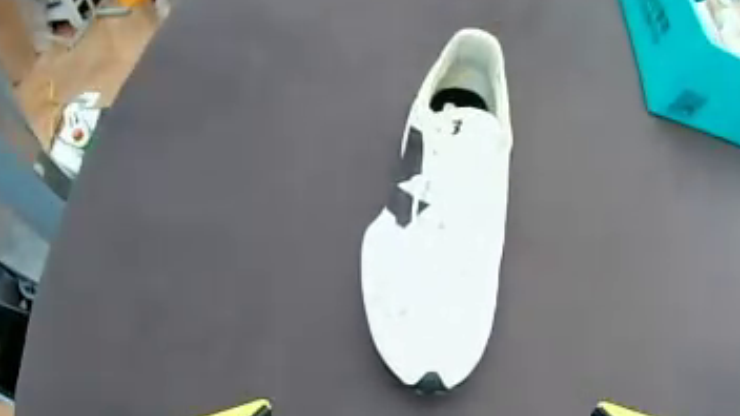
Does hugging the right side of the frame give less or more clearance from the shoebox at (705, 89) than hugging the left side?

Less

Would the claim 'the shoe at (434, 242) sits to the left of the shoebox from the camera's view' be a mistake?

No

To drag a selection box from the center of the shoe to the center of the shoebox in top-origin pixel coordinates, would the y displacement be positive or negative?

Negative

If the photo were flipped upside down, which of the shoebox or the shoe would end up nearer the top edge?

The shoe

